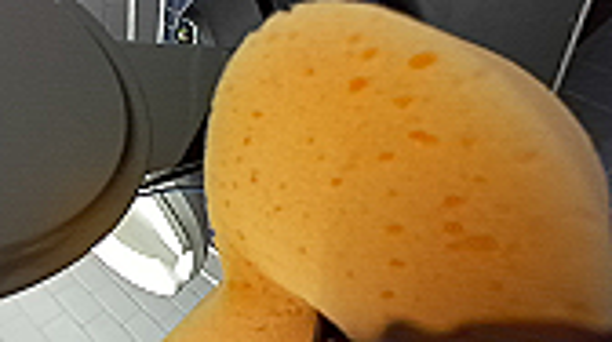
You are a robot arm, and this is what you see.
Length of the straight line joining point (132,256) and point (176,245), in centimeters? 22.4
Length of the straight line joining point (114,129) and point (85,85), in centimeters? 2.3
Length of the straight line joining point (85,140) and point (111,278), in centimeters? 120.8
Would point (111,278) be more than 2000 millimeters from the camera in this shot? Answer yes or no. No
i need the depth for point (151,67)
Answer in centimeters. 19.1
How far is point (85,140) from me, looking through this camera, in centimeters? 13.4
